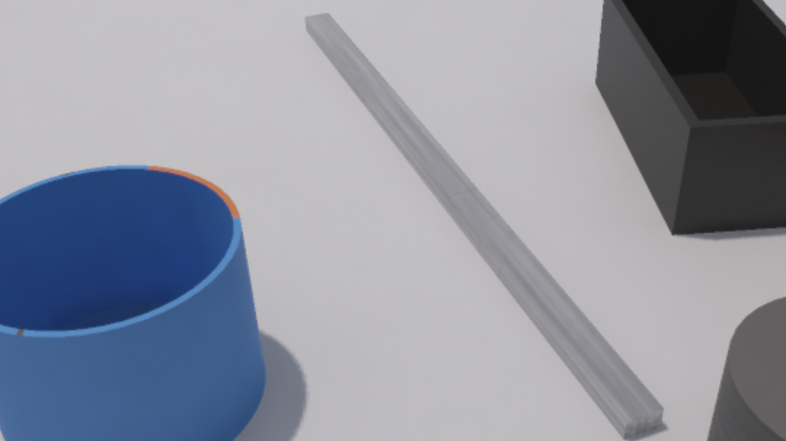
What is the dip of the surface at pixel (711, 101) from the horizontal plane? 0°
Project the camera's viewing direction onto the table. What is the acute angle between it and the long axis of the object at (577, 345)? 20°
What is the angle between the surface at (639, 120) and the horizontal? 90°
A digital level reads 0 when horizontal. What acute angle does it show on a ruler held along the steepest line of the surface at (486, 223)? 0°
